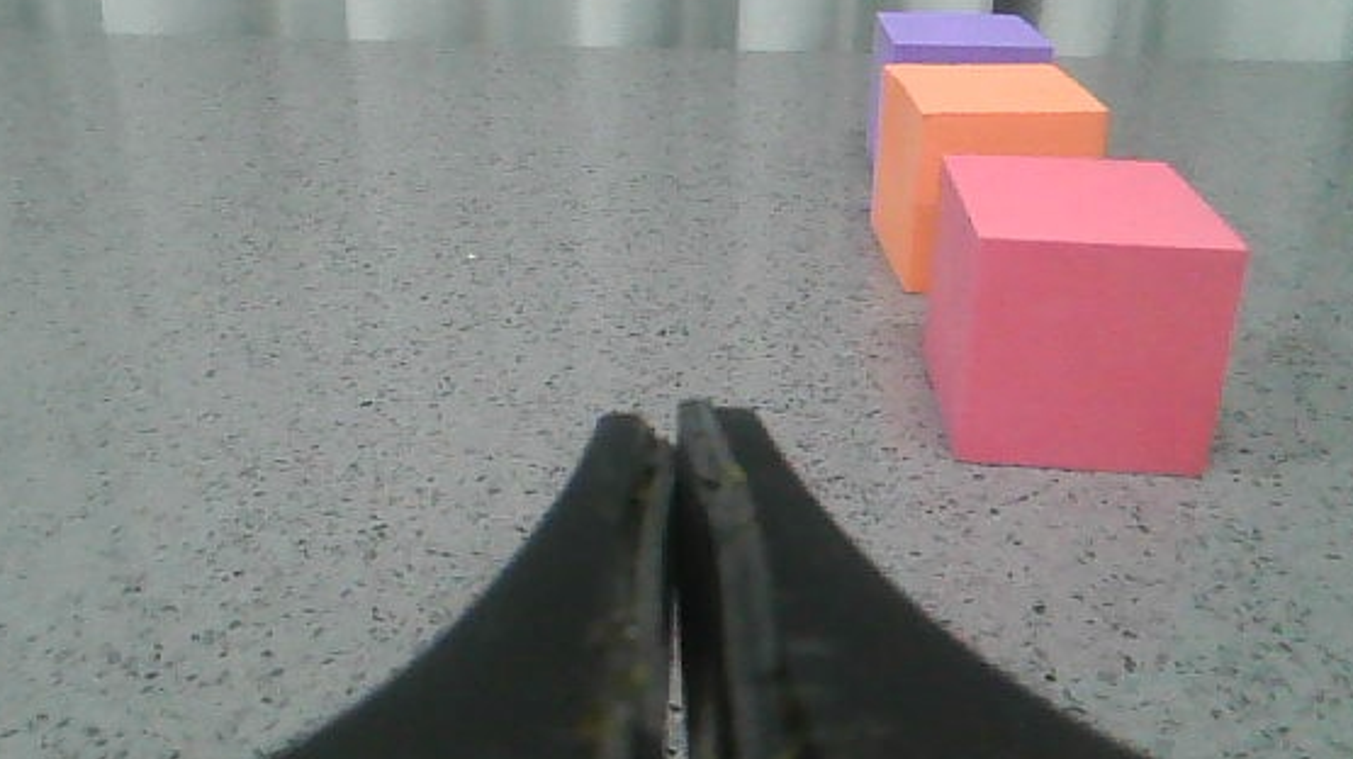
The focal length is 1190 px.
<question>is the pinkish-red cube near (1088, 273) narrow enough for a gripper opening of 0.2 m? Reply YES or NO.</question>
<answer>YES</answer>
<question>When the pinkish-red cube near (1088, 273) is the comparison point, does the purple cube near (942, 40) sit closer to the camera or farther from it?</question>
<answer>farther</answer>
<question>Which 3D move takes the purple cube near (942, 40) to the matte orange cube near (1028, 108), stated as camera left/right, up/down and forward/back distances? Give it in m. A rough figure will do. Positive means left and up and forward.</question>
<answer>0.00, -0.04, -0.10</answer>
<question>To get to the pinkish-red cube near (1088, 273), what vertical direction in the photo does the purple cube near (942, 40) need to move in?</question>
<answer>down</answer>
